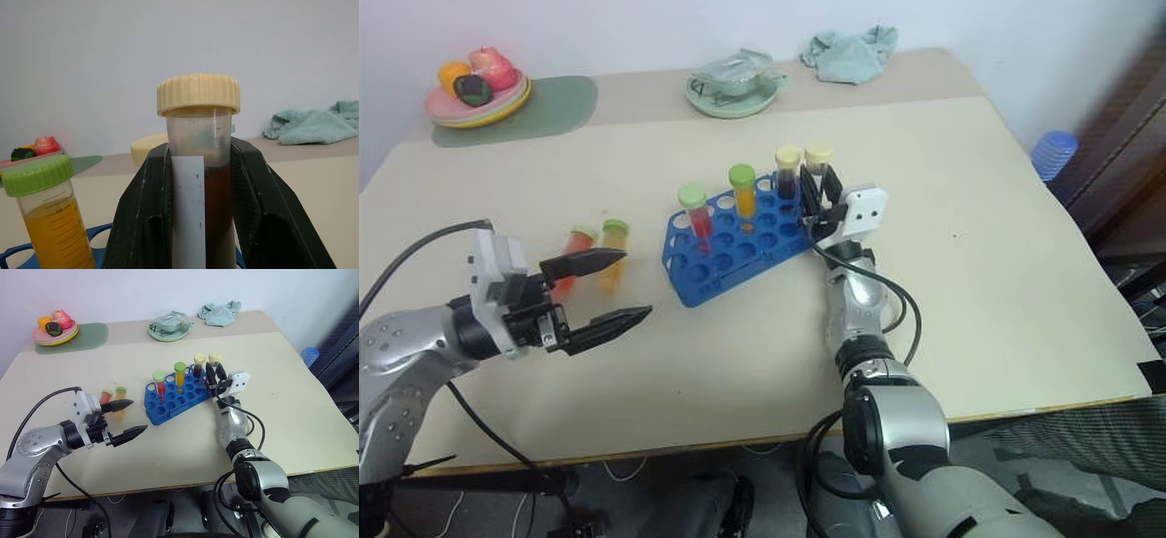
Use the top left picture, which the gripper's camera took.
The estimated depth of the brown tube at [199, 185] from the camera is 76 millimeters.
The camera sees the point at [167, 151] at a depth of 85 millimeters.
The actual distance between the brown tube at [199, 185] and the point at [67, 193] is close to 90 millimeters.
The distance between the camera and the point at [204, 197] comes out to 77 millimeters.
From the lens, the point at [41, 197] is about 120 millimeters away.
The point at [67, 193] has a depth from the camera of 128 millimeters.
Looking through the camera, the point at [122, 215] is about 61 millimeters away.
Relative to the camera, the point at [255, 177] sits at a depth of 65 millimeters.
